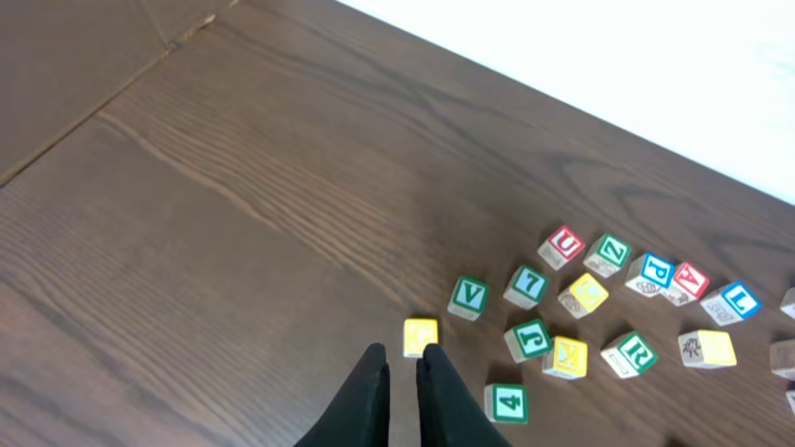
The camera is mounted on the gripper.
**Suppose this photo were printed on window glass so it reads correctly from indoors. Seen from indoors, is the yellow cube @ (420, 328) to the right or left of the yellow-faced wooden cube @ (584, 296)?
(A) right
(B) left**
B

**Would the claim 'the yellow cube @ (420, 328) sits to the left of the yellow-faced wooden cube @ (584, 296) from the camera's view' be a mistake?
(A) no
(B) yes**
A

